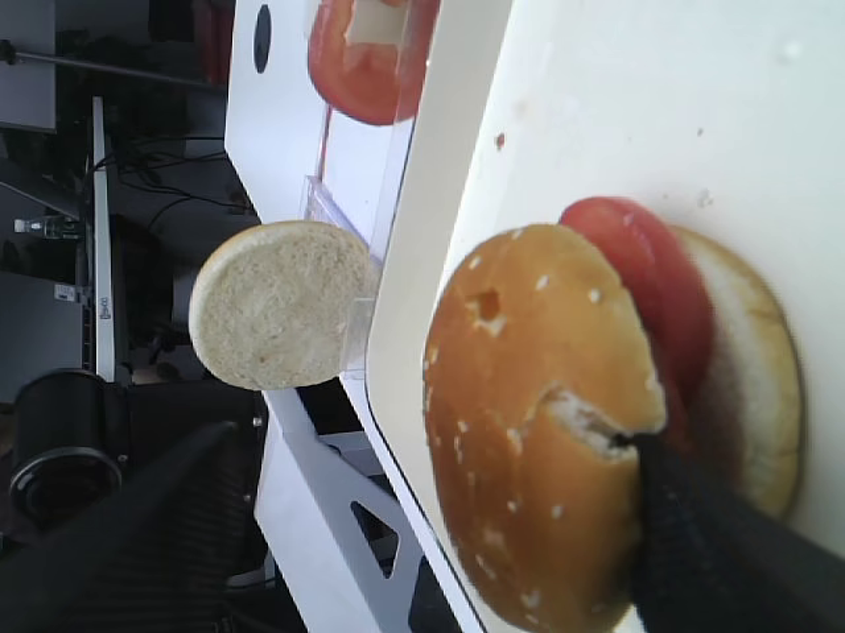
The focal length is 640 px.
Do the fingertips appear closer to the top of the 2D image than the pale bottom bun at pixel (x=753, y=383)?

no

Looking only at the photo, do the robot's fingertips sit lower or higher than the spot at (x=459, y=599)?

higher

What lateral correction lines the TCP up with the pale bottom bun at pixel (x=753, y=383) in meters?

right 0.067 metres

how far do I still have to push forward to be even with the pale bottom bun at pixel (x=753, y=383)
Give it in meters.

around 0.018 metres

